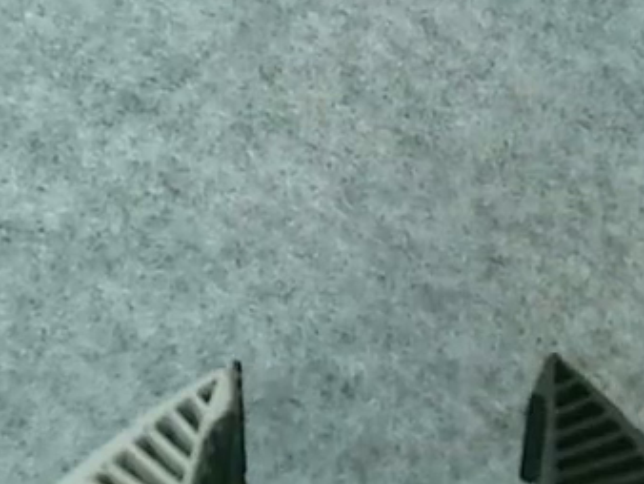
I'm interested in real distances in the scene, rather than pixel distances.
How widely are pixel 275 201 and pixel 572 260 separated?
67 millimetres

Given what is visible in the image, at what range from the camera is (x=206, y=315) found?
0.541 feet

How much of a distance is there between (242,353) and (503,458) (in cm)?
5.6

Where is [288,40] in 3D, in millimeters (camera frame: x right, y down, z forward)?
(-7, -44, 190)

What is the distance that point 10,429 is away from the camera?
0.150 metres

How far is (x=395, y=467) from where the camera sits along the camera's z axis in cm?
16.2

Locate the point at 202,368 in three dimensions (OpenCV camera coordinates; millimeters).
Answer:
(-22, 24, 161)

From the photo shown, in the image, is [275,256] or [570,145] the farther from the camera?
[570,145]

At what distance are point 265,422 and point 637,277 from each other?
9.0 cm

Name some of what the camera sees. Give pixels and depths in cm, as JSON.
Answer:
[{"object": "bare grey bench", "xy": [309, 67], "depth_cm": 18.9}]

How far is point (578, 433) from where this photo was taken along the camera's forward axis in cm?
10.4

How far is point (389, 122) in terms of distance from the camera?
0.189m

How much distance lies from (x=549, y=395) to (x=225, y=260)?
76 mm

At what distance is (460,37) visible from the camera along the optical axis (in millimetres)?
201

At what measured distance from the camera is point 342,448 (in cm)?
16.2

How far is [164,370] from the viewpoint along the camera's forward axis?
159mm

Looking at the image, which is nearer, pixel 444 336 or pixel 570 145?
pixel 444 336

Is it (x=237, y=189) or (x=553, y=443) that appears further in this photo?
(x=237, y=189)
